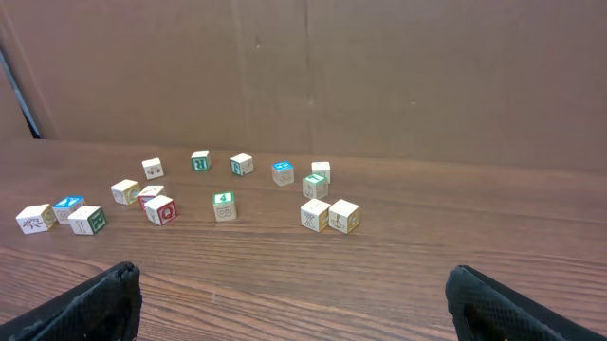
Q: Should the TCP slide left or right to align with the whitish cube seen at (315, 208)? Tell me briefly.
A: My answer: right.
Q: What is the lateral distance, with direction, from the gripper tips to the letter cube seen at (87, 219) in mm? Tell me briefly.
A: Roughly 295 millimeters to the left for the letter cube seen at (87, 219).
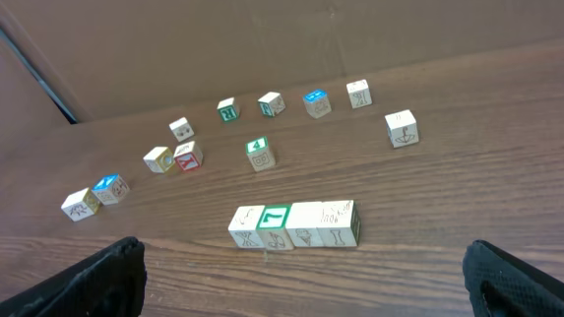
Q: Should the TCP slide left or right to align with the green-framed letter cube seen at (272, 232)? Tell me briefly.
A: My answer: left.
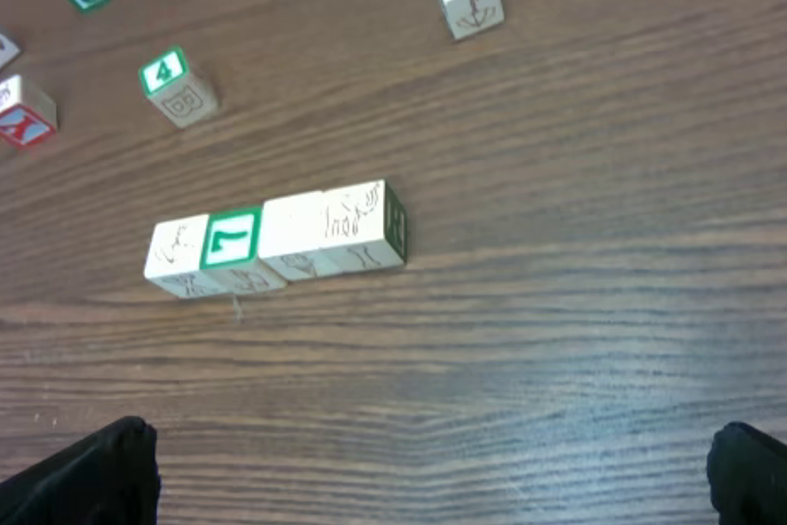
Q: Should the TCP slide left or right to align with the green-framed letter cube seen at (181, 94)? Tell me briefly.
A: My answer: left.
